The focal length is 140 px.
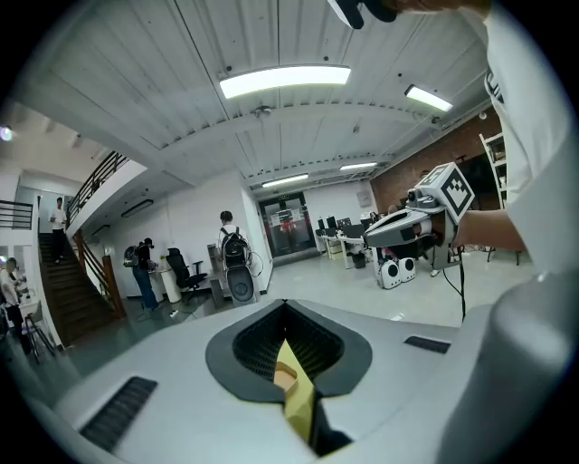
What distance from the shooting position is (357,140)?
264.4 cm

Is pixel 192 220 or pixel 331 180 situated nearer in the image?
pixel 192 220

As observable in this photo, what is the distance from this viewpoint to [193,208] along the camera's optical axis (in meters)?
2.637

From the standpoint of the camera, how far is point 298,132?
2142 mm

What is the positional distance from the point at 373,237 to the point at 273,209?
15.452 ft

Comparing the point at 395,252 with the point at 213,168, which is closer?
the point at 395,252

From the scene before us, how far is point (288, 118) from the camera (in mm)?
1508

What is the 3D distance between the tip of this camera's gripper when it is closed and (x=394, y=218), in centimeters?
21.3

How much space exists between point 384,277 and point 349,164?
3123 mm

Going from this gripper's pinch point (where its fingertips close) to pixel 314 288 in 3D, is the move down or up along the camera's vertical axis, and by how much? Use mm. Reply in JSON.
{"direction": "down", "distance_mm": 1033}

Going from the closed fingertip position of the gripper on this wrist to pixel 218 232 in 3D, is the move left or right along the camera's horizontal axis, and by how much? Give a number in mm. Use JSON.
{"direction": "left", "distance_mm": 1453}

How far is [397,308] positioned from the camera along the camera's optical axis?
1.224 meters

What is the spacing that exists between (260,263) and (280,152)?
95.68 inches

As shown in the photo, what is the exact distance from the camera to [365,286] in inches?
77.61

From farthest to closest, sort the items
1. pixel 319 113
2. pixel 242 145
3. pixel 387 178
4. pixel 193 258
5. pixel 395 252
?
1. pixel 387 178
2. pixel 193 258
3. pixel 242 145
4. pixel 319 113
5. pixel 395 252

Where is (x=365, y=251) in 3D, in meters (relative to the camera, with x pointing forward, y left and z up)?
(2.961, -1.841, -0.463)

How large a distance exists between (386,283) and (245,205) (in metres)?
2.957

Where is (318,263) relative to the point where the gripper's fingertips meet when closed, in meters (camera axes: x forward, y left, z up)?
(3.925, -0.950, -0.902)

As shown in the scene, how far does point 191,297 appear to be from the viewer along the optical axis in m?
2.284

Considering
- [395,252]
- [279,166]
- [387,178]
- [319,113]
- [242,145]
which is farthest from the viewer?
[387,178]

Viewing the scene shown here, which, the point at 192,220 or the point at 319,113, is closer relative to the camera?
the point at 319,113

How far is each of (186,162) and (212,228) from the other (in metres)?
1.396

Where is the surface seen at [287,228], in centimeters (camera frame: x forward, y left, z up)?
(477.7, 1.1, 11.3)

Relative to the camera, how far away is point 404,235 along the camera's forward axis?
6.22 inches

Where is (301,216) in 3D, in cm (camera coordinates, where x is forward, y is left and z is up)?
(489.8, -51.6, 57.8)

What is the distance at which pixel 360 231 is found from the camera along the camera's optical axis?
2113 millimetres

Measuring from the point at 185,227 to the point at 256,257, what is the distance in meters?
1.761
